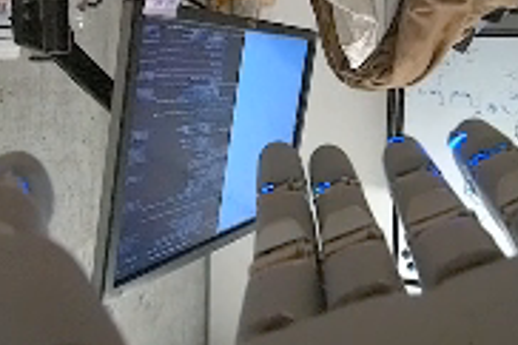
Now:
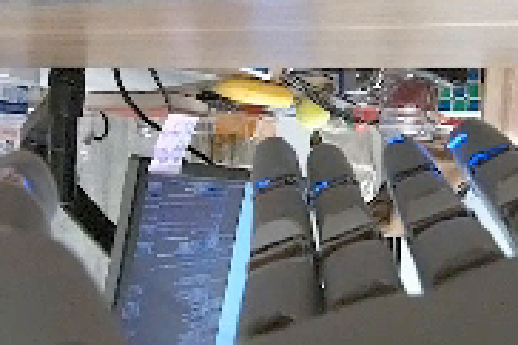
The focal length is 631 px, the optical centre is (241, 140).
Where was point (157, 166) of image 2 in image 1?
[152, 9]
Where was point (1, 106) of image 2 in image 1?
out of view
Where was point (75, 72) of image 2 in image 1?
out of view
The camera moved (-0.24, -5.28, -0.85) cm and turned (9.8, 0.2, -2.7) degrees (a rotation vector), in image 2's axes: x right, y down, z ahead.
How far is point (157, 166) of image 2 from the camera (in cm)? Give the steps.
Same point in image 1: (152, 9)
Lens distortion: small, but non-square pixels can throw off triangulation
Depth by eye ≈ 82.5 cm
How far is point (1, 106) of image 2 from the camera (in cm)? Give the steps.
Same point in image 1: out of view, so can't triangulate
Depth by eye ≈ 117.6 cm
